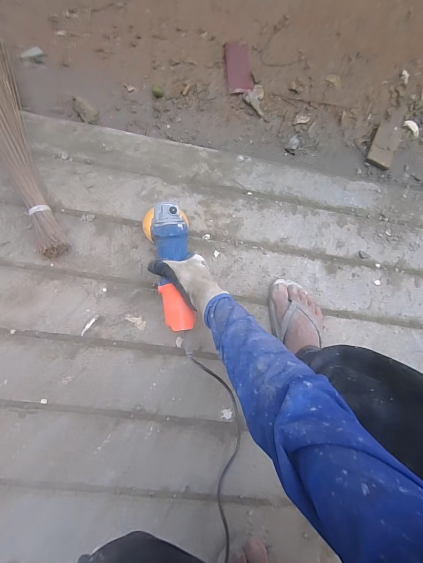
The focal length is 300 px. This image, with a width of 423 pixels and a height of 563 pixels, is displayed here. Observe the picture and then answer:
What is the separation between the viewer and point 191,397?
581 millimetres

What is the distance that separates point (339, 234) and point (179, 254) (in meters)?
0.399

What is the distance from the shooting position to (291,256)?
0.675m

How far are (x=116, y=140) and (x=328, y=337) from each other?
63.9 centimetres

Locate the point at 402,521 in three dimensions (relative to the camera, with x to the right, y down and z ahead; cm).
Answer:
(12.4, 15.5, 19.3)

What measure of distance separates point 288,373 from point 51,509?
478 millimetres

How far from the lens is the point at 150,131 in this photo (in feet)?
2.345

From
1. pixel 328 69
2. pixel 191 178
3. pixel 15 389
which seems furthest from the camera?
pixel 328 69

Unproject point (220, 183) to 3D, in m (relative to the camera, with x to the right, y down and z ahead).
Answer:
(0.021, -0.227, 0.687)

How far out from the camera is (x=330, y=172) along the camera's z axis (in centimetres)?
76.1

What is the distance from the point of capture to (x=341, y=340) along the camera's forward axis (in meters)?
0.647

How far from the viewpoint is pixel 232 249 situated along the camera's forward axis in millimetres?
658

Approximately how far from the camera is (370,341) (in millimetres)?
658

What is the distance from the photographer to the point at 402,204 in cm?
74.9

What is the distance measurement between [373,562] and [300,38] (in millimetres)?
967

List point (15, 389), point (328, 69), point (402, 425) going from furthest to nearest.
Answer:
point (328, 69) → point (15, 389) → point (402, 425)

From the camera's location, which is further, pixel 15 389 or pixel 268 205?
pixel 268 205

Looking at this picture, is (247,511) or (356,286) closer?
(247,511)

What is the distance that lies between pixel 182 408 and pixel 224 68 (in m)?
0.785

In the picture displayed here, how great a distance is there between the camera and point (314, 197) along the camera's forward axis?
0.710m

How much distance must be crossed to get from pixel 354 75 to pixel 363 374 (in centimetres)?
76.2

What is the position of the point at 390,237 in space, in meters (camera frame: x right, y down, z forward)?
(0.432, -0.108, 0.723)
